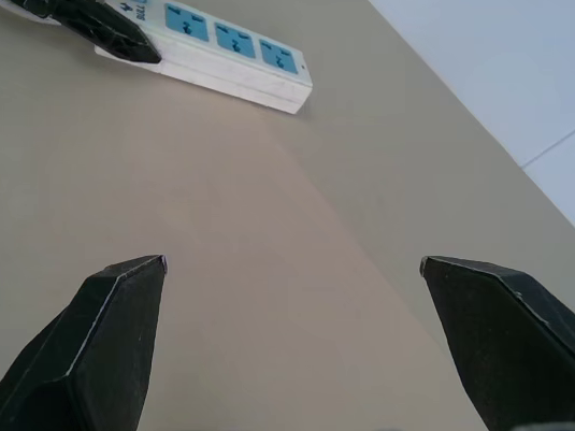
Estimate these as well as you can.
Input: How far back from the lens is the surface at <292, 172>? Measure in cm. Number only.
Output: 37.6
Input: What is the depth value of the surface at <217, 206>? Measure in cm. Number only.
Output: 30.3
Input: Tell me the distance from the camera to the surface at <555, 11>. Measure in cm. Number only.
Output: 55.8
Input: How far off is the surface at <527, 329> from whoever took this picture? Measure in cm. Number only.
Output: 6.9
